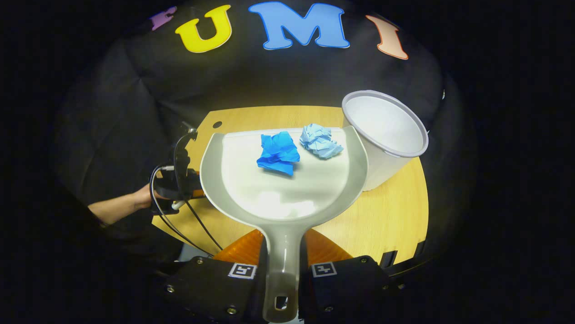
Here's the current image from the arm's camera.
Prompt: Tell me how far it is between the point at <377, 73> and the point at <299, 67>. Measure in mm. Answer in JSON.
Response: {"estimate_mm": 330}

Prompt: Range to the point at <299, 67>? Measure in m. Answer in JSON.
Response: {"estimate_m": 0.462}

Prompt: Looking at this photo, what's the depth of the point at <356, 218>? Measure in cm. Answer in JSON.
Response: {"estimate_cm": 34.8}

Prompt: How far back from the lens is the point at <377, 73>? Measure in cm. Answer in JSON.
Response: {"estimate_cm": 40.9}

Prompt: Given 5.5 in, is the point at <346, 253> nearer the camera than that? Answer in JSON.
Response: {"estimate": true}

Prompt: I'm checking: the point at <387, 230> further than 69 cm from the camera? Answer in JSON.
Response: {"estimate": false}

